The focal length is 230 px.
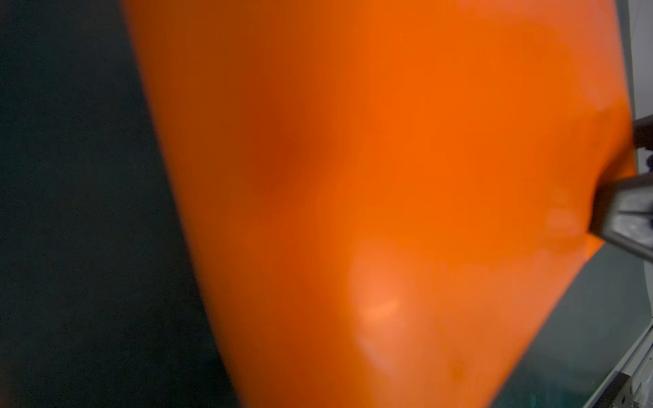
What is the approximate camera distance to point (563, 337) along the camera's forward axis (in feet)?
0.747

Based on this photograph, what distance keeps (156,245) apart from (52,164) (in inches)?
1.40

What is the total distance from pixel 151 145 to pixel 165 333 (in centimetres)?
6.2

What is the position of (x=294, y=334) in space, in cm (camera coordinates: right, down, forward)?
(-0.9, 4.1, 7.3)

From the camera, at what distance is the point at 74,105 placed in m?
0.070

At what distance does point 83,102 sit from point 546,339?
349 millimetres

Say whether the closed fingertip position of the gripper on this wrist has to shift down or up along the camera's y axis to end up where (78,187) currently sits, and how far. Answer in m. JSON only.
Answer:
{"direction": "up", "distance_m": 0.054}

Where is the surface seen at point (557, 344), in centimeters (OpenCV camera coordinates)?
(23.0, 13.4, 22.2)

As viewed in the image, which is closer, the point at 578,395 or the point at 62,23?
the point at 62,23

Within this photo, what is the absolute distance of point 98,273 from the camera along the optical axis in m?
0.072

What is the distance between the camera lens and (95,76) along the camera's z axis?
0.239 feet

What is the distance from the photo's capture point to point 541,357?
0.207m

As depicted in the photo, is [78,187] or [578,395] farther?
[578,395]

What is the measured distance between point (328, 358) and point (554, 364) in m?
0.283

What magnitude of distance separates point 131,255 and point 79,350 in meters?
0.028

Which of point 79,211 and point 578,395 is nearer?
point 79,211

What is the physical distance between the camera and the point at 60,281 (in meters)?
0.068

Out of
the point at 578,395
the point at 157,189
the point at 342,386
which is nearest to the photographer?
the point at 342,386

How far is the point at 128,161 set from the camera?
7.6cm

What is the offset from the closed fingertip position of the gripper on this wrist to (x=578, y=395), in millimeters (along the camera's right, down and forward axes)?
(272, 146, 149)

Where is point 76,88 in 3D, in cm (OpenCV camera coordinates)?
(-7.7, -3.2, 7.1)

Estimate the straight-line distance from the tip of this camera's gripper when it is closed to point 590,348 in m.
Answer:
0.366

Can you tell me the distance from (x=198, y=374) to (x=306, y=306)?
5.0cm

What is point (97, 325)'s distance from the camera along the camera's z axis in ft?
0.235

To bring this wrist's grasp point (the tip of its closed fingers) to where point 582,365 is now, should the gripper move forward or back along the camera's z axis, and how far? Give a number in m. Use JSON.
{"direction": "forward", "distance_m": 0.155}

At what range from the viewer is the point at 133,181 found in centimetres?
7.7

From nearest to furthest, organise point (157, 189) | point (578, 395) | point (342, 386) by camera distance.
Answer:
1. point (342, 386)
2. point (157, 189)
3. point (578, 395)
